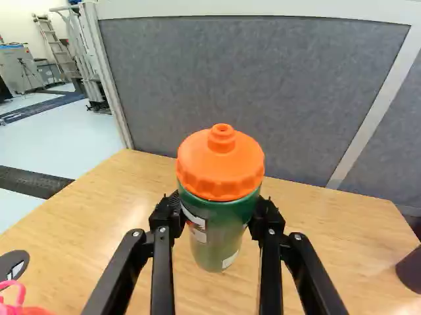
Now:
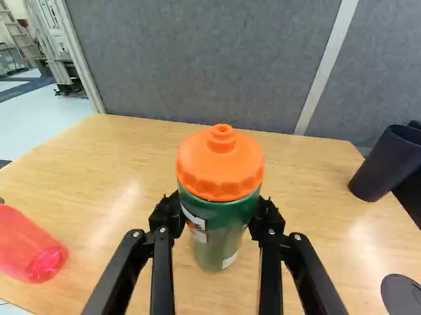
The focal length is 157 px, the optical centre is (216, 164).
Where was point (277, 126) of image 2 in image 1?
[308, 177]
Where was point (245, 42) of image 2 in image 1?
[281, 97]
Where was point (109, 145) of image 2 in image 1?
[134, 190]
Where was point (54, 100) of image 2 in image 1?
[85, 115]
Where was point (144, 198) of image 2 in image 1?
hidden
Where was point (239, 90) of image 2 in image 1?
[270, 140]
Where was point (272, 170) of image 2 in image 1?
hidden
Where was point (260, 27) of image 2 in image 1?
[299, 84]
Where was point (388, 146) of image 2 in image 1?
out of view
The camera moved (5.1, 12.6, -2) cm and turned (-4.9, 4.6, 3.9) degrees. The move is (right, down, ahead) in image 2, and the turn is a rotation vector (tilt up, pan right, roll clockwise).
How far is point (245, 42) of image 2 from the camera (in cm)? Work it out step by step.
In image 1: (281, 97)
Lens distortion: small
Without the rotation = (281, 97) rotated by (4.9, -4.6, -3.9) degrees = (264, 79)
Shift in y = 79 - 42 = 37 px
Pixels from centre = 79 - 164 = -85 px
Depth = (focal length * move down - pixels from centre * move ahead) / shift = (157 * 12.6 - (-85) * (-2)) / 37 = (1978.2 - 170) / 37 = 1808.2 / 37 = 48.9 cm
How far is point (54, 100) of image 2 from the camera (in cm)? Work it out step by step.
In image 1: (85, 115)
Lens distortion: too large to triangulate
Estimated depth ~ 275.2 cm
